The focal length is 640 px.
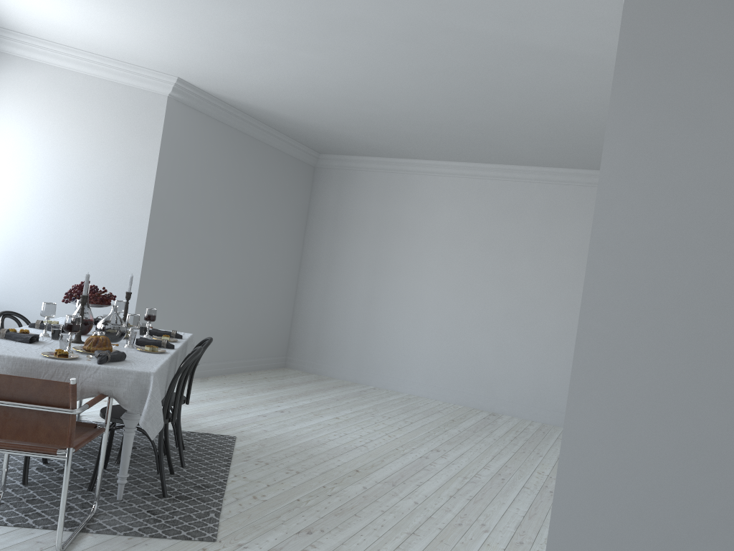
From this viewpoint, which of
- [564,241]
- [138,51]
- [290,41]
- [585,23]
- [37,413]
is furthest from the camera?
[564,241]

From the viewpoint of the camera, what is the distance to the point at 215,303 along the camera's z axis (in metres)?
8.09

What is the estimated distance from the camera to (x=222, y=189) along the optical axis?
7.92 meters

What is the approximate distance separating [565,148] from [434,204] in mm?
2298

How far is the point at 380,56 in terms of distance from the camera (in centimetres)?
527

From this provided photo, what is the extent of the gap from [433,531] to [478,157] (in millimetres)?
5596

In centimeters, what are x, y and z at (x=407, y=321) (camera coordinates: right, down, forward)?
(59, 67, 918)

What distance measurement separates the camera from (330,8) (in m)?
4.49

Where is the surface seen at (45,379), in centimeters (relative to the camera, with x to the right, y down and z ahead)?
(-165, 53, 326)

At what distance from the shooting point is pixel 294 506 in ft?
13.3

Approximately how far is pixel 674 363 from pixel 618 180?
588mm

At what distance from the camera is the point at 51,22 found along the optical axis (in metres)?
5.62

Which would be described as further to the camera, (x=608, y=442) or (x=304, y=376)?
(x=304, y=376)

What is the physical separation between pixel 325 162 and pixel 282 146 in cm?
106

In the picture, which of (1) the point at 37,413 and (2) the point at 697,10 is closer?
(2) the point at 697,10

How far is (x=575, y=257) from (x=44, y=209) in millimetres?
6296

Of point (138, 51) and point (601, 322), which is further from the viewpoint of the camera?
point (138, 51)

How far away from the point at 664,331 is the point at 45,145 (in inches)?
243

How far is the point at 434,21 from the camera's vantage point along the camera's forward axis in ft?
14.6

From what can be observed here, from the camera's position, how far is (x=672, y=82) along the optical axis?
1974mm

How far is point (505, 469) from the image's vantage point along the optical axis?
5.71 m

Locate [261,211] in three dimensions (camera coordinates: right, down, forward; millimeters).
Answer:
(-1451, -886, 8782)

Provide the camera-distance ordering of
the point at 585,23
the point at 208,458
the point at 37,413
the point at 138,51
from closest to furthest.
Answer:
the point at 37,413
the point at 585,23
the point at 208,458
the point at 138,51
